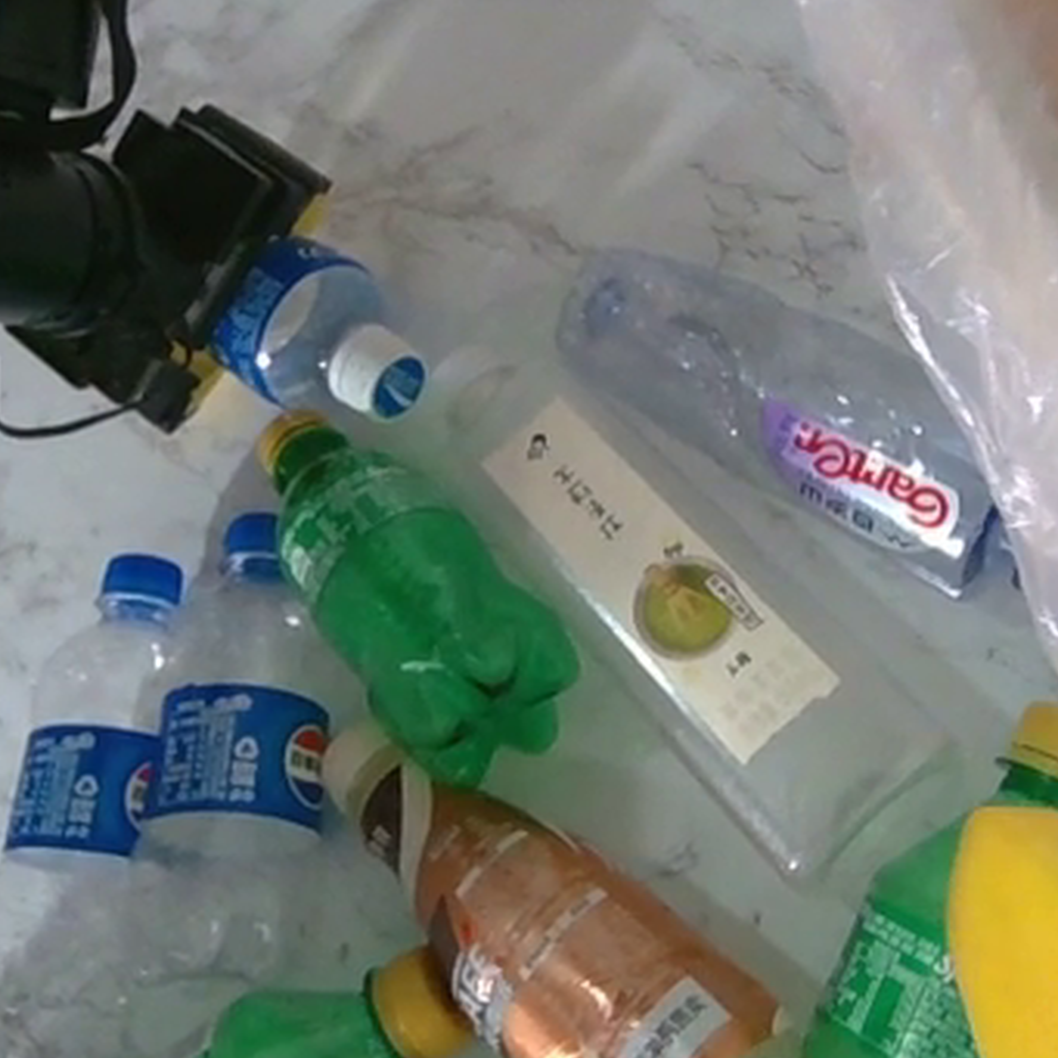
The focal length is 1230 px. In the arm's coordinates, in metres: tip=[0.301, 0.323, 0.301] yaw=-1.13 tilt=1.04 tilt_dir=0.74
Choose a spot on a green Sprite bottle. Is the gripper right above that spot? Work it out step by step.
Green Sprite bottle: pixel (892, 1053)
Going straight down, the gripper lands at: (926, 1029)
Error right in the picture ~ -0.009 m
Error up in the picture ~ -0.005 m
Picture right, in the arm's axes = (cos(yaw), sin(yaw)) = (cos(-1.13), sin(-1.13)) = (0.427, -0.904)
Picture up, in the arm's axes = (-sin(yaw), cos(yaw)) = (0.904, 0.427)
Move = error right * picture right + error up * picture up = -0.009 * (0.427, -0.904) + (-0.005) * (0.904, 0.427) = (-0.008, 0.006) m
New position = tip + move = (0.301, 0.323) + (-0.008, 0.006) = (0.293, 0.329) m
Distance to move = sqrt((-0.008)**2 + 0.006**2) = 0.010 m
Lined up (within 0.02 m)? 0.010 < 0.02, so yes
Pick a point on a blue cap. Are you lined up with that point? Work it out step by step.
Blue cap: pixel (147, 578)
Going straight down, the gripper lands at: (926, 1029)
Error right in the picture ~ -0.255 m
Error up in the picture ~ 0.159 m
Picture right, in the arm's axes = (cos(yaw), sin(yaw)) = (cos(-1.13), sin(-1.13)) = (0.427, -0.904)
Picture up, in the arm's axes = (-sin(yaw), cos(yaw)) = (0.904, 0.427)
Move = error right * picture right + error up * picture up = -0.255 * (0.427, -0.904) + 0.159 * (0.904, 0.427) = (0.035, 0.298) m
New position = tip + move = (0.301, 0.323) + (0.035, 0.298) = (0.336, 0.621) m
Distance to move = sqrt(0.035**2 + 0.298**2) = 0.300 m
Lined up (within 0.02 m)? 0.300 >= 0.02, so no
